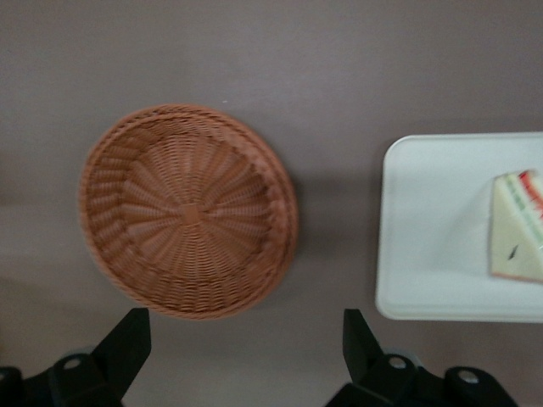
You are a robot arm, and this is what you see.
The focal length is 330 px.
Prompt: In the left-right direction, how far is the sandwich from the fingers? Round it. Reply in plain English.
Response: The horizontal offset in the image from the tool tip to the sandwich is 35 centimetres to the right.

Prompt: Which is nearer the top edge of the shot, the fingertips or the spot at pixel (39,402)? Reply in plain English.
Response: The fingertips are nearer the top of the shot than the spot at pixel (39,402).

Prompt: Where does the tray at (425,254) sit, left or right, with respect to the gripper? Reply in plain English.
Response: To line up with the tray, the gripper must shift right.

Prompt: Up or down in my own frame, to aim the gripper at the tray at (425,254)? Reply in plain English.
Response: In gripper coordinates, the vertical direction toward the tray at (425,254) is down.

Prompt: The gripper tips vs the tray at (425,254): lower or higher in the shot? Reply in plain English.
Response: The gripper tips are lower in the shot.

